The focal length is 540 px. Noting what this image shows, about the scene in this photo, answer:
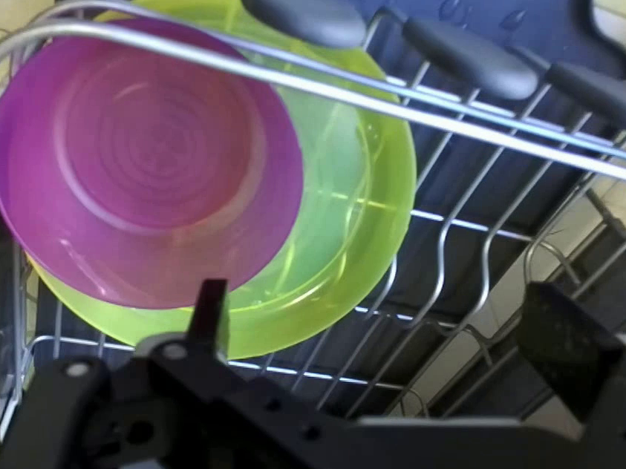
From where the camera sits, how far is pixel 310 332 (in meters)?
0.296

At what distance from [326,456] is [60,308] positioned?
319mm

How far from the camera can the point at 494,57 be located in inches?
6.93

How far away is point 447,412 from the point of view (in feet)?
1.350

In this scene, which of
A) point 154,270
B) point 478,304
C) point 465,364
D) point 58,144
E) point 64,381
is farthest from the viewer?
point 465,364

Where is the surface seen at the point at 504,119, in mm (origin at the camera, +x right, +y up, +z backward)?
(80, 48, -238)

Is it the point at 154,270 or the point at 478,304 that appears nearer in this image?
the point at 154,270

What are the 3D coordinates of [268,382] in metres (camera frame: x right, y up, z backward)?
(-0.008, -0.027, -0.097)

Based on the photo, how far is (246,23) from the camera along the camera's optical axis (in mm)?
221

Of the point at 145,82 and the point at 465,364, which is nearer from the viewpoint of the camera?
the point at 145,82

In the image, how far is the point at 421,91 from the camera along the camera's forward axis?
23.0cm

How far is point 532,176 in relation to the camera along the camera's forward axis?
32.1cm

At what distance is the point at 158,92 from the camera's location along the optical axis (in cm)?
23.6

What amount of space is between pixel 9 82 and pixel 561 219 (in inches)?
11.62

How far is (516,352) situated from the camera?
360mm

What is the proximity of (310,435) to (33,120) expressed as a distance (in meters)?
0.188

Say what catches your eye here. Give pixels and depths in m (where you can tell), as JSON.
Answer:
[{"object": "purple bowl", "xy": [148, 161], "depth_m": 0.252}, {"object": "dish rack", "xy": [503, 152]}, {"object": "yellow-green bowl", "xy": [385, 234], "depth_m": 0.277}]

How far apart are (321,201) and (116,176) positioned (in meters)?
0.102
